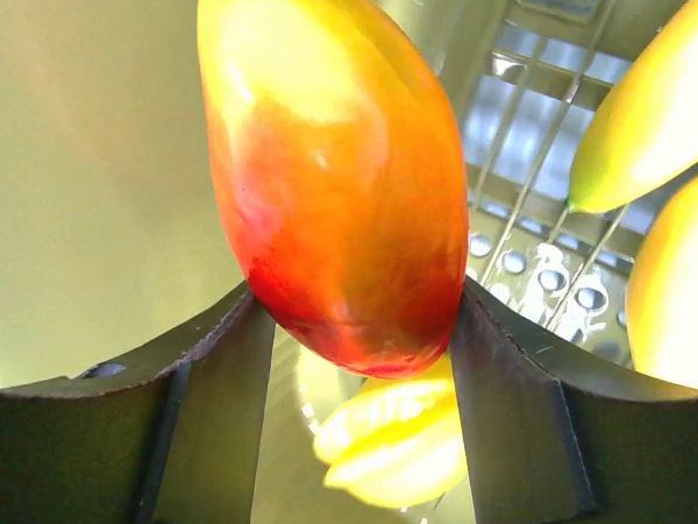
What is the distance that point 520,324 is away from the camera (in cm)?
9.5

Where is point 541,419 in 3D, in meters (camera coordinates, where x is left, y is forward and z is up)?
(-0.031, 0.069, -0.025)

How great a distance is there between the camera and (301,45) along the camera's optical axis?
0.255ft

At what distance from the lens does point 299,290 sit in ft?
0.349

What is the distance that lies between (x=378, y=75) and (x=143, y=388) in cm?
6.4

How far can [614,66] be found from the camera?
14.2 centimetres

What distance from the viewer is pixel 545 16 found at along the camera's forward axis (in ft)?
0.481

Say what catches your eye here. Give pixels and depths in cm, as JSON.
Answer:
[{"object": "red-orange toy fruit", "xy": [332, 163], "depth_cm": 8.7}]

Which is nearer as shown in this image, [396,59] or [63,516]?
[63,516]

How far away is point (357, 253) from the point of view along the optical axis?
9.8 centimetres

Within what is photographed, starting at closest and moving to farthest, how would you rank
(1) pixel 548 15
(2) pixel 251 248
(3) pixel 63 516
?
1. (3) pixel 63 516
2. (2) pixel 251 248
3. (1) pixel 548 15

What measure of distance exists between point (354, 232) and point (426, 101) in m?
0.030

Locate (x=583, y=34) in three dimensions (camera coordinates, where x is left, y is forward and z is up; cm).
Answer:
(-7.7, 14.3, 7.4)

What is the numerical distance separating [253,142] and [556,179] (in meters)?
0.121

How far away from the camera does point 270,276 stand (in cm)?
10.8

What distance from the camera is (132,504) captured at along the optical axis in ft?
0.203

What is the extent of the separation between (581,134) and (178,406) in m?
0.152

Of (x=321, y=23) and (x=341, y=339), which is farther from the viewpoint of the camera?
(x=341, y=339)
